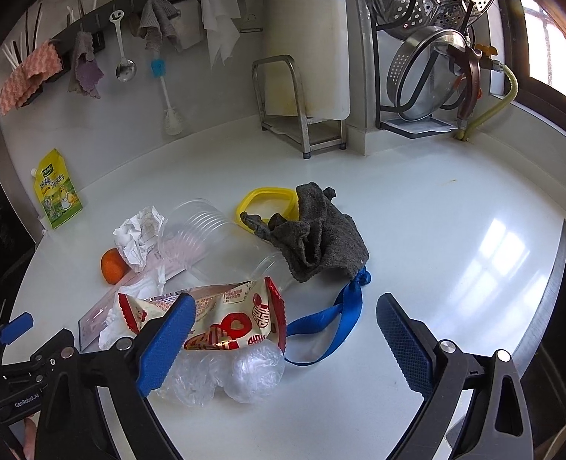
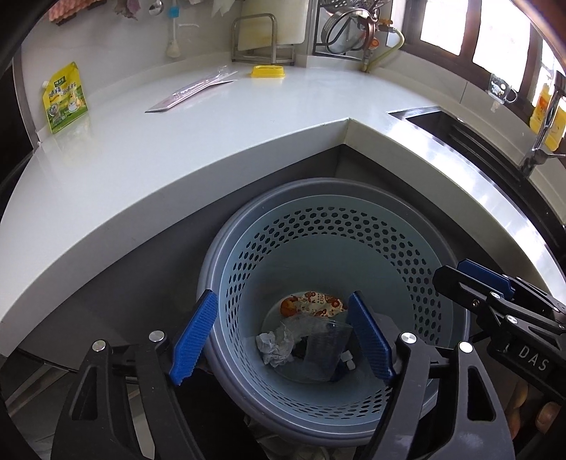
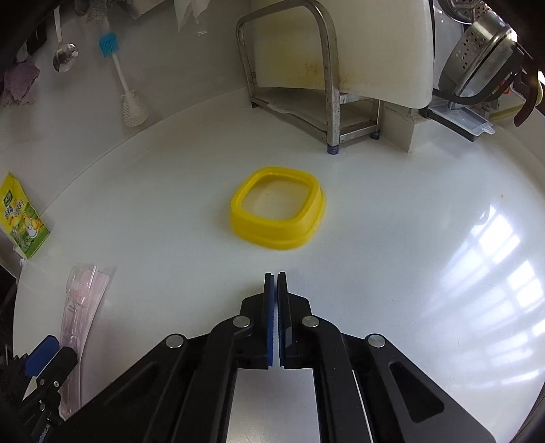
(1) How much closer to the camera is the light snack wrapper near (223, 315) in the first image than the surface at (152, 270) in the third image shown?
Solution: 41 millimetres
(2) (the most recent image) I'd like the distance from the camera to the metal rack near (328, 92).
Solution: about 151 millimetres
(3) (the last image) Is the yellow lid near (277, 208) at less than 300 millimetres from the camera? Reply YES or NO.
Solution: YES
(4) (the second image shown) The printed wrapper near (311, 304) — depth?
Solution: about 381 millimetres
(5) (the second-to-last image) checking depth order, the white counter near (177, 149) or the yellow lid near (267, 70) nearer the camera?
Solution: the white counter
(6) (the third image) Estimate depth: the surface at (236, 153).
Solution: about 233 millimetres
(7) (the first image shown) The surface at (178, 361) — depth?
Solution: about 104 millimetres
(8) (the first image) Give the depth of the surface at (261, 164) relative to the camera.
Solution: about 363 millimetres
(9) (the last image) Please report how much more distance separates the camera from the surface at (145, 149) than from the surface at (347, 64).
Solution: about 169 millimetres
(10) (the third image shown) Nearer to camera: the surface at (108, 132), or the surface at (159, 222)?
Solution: the surface at (159, 222)
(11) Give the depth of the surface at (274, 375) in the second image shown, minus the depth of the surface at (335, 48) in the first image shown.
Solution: 94 millimetres
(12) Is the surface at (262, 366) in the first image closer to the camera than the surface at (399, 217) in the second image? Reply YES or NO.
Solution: YES
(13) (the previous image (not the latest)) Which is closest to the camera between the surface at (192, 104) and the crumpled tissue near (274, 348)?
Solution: the surface at (192, 104)
